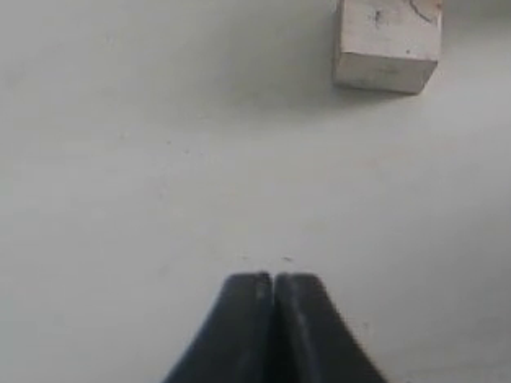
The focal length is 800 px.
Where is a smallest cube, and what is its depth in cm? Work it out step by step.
Location: (389, 30)
Endpoints: (336, 26), (439, 34)
Size in pixels = sqrt((439 - 336)^2 + (34 - 26)^2) = 103 px
Actual size: about 4.1 cm
Depth = focal length * actual size / size in pixels = 800 * 4.1 / 103 = 31.8 cm
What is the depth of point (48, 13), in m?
0.36
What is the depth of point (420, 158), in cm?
34.4
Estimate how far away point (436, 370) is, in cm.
31.6
